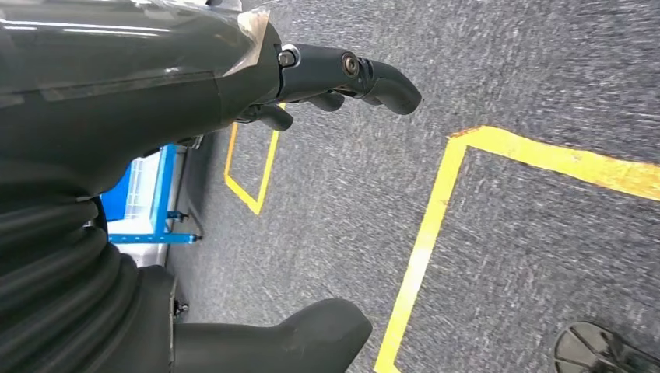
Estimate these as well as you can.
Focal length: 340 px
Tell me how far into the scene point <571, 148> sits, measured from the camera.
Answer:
41.1 cm
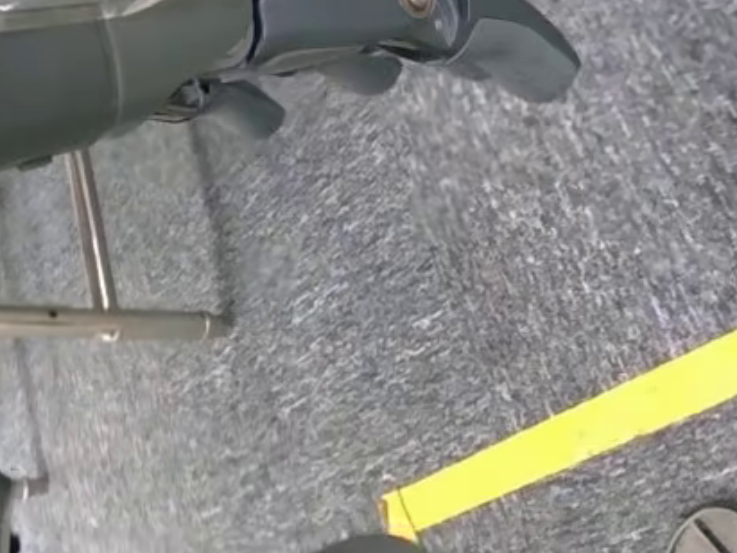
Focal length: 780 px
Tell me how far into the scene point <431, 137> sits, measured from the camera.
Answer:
63.3 cm
